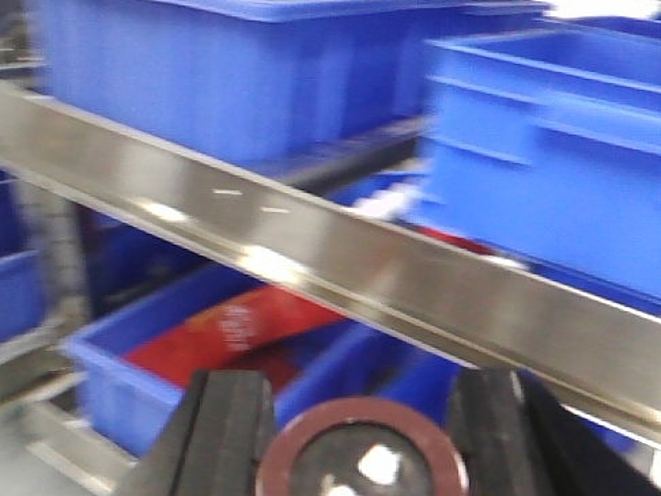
Q1. Could you check which is nearer to the camera, the point at <170, 171> or the blue bin at <116, 387>?
A1. point at <170, 171>

Q2. Note to self: check how much farther the red packet at <244, 333> is from the camera than the cylindrical capacitor at <363, 488>. Give it in millimeters. Just the number.
A2. 1059

Q3. If you measured from the camera, would the point at <157, 483> or the point at <135, 166> be closer?
A3. point at <157, 483>

Q4. How far back from the lens is the point at <70, 136>? Give it in millimeters. Just the number.
A4. 778

Q5. What is the direct line distance between the cylindrical capacitor at <363, 488> and the red packet at <244, 333>? Give it in millimeters. Just the number.
A5. 1075

Q6. How far into the scene is the point at <391, 321>, counting from the camera? Give it in millimeters. Just the number.
A6. 591

